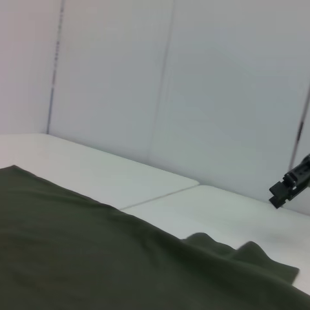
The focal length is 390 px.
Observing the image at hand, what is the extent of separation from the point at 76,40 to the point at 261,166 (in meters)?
0.661

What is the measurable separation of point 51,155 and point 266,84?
1.816 feet

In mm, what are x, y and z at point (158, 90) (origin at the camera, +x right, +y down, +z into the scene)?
(11, -176, 1063)

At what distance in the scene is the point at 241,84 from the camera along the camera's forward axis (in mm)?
935

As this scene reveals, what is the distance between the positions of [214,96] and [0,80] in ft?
1.920

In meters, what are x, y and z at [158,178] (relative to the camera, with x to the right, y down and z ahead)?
(0.010, 0.059, 0.974)

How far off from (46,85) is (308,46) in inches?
30.11

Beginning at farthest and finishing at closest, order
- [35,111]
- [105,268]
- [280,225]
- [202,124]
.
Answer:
[35,111]
[202,124]
[280,225]
[105,268]

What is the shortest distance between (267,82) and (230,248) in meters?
0.455

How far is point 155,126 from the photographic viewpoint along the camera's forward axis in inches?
42.47

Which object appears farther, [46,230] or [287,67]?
[287,67]

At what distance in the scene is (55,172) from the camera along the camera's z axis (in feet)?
2.831

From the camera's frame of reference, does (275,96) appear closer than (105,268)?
No

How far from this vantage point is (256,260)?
0.561 meters

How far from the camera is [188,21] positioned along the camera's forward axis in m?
0.996

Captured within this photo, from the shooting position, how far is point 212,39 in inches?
38.00

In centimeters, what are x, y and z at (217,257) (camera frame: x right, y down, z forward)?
(8.2, 13.4, 51.4)

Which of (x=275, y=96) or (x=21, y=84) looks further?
(x=21, y=84)

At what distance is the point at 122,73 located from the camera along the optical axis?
44.07 inches

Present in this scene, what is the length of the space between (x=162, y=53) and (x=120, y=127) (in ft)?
0.793

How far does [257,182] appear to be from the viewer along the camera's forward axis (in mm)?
934

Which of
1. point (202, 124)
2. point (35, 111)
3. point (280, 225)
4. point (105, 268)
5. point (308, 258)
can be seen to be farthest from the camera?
point (35, 111)

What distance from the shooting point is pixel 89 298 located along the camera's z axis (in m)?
0.418
